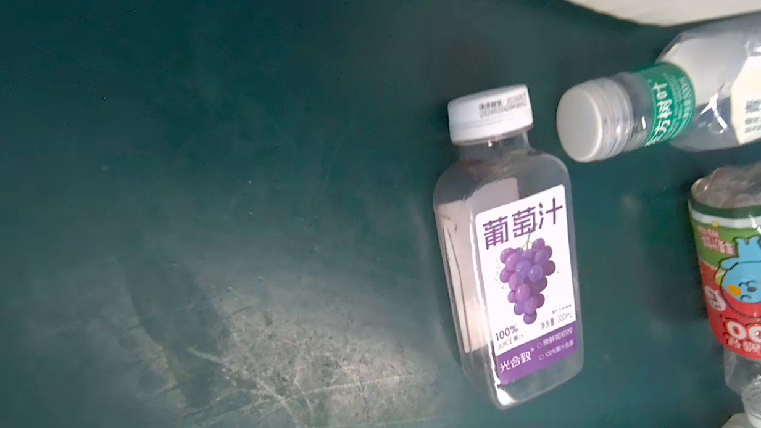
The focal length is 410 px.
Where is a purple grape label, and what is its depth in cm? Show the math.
Location: (521, 230)
Opposite edges: (519, 200), (539, 370)
Size in pixels = sqrt((539 - 519)**2 + (370 - 200)**2) = 171 px
Actual size ~ 9.0 cm
Depth = focal length * actual size / size in pixels = 410 * 9.0 / 171 = 21.6 cm
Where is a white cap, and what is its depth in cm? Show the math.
Location: (489, 115)
Opposite edges: (448, 123), (530, 106)
Size in pixels = sqrt((530 - 448)**2 + (123 - 106)**2) = 84 px
Actual size ~ 3.9 cm
Depth = focal length * actual size / size in pixels = 410 * 3.9 / 84 = 19.0 cm
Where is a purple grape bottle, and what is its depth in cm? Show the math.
Location: (501, 195)
Opposite edges: (484, 92), (536, 396)
Size in pixels = sqrt((536 - 484)**2 + (396 - 92)**2) = 308 px
Actual size ~ 15.4 cm
Depth = focal length * actual size / size in pixels = 410 * 15.4 / 308 = 20.5 cm
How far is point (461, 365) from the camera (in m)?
0.258
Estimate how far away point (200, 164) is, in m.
0.187
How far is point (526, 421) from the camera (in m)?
0.288
